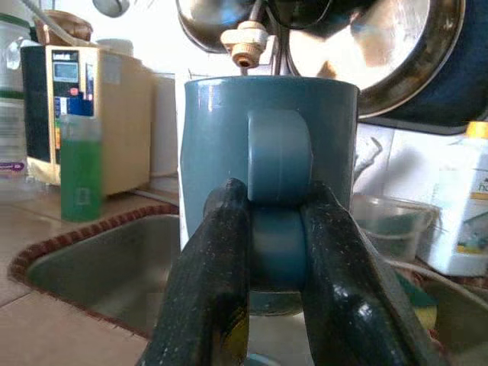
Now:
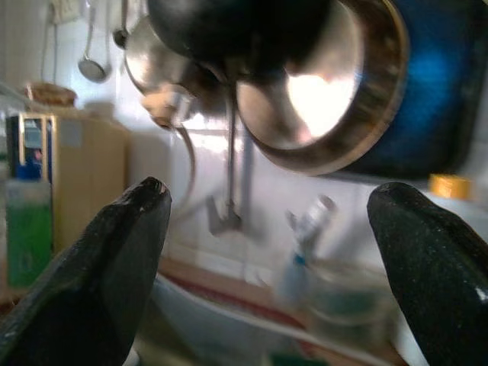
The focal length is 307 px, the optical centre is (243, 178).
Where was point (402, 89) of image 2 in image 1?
[455, 44]
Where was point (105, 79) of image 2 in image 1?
[121, 14]
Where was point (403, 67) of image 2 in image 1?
[461, 24]
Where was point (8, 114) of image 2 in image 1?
[20, 46]
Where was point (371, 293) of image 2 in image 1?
[411, 215]
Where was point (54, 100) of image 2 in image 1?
[73, 32]
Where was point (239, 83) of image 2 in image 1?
[293, 31]
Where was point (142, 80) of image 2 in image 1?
[191, 16]
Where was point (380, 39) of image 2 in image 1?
out of view
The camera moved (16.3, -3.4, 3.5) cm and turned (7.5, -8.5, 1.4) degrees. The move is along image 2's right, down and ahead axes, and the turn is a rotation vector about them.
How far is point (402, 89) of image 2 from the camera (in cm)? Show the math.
Same point in image 1: (455, 44)
Lens distortion: small
With the camera's turn undone = (455, 44) rotated by (-7.5, 8.5, -1.4) degrees = (513, 71)
Shift in x = 513 − 402 = 111 px
Pixels from centre = 513 − 243 = 270 px
Depth = (focal length × move right − pixels from centre × move ahead) ÷ shift = (307 × 16.3 − 270 × 3.5) ÷ 111 = (5004.1 − 945) ÷ 111 = 4059.1 ÷ 111 = 36.6 cm
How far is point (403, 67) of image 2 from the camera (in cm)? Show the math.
Same point in image 1: (461, 24)
Lens distortion: small
With the camera's turn undone = (461, 24) rotated by (-7.5, 8.5, -1.4) degrees = (518, 50)
Shift in x = 518 − 403 = 115 px
Pixels from centre = 518 − 243 = 275 px
Depth = (focal length × move right − pixels from centre × move ahead) ÷ shift = (307 × 16.3 − 275 × 3.5) ÷ 115 = (5004.1 − 962.5) ÷ 115 = 4041.6 ÷ 115 = 35.1 cm
